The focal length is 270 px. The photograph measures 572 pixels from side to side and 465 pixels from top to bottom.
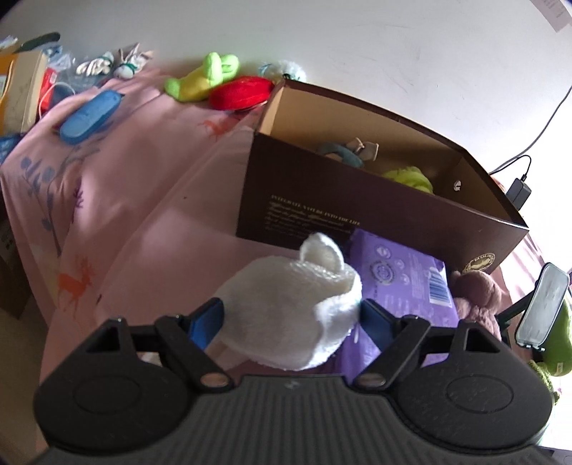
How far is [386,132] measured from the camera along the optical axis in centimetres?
35.8

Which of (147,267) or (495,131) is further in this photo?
(495,131)

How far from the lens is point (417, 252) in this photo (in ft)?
0.682

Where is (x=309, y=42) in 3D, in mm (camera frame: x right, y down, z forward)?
(34, -450, 491)

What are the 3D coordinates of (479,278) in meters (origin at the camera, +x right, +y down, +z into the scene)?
(0.191, 0.042, 0.224)

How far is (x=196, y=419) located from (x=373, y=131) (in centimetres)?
39.5

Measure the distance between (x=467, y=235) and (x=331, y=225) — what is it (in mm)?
134

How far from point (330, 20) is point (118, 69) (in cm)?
53.4

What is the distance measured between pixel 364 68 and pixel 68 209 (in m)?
0.643

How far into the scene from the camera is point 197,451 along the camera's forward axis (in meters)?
0.036

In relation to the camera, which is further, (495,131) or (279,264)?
(495,131)

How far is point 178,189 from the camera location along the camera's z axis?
273mm

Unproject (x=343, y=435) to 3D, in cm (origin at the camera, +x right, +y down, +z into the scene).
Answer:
(1.0, 4.1, 4.3)

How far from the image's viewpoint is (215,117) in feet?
1.457

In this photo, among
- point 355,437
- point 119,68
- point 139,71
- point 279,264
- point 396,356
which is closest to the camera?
point 355,437

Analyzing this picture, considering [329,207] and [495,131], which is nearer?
[329,207]

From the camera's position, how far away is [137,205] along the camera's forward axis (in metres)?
0.261

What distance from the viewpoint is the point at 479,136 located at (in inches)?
22.76

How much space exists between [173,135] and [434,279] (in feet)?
1.310

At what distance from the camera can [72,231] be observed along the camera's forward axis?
22.4cm

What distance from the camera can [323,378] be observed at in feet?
0.201

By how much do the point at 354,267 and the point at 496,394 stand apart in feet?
0.467

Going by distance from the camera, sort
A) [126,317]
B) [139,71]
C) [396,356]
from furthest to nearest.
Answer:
1. [139,71]
2. [126,317]
3. [396,356]
